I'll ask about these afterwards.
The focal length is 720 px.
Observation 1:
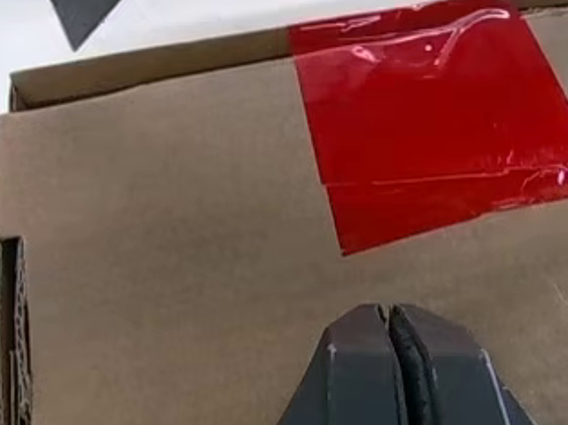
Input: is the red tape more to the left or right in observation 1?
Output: right
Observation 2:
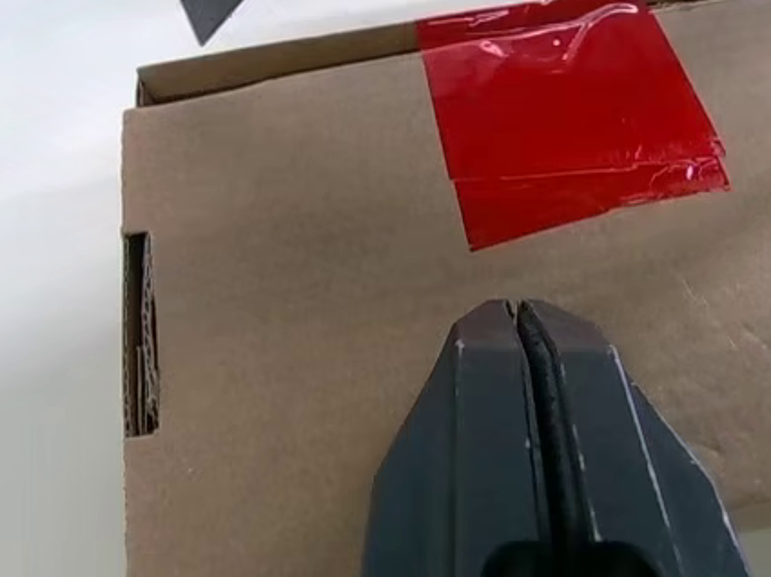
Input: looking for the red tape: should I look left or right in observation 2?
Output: right
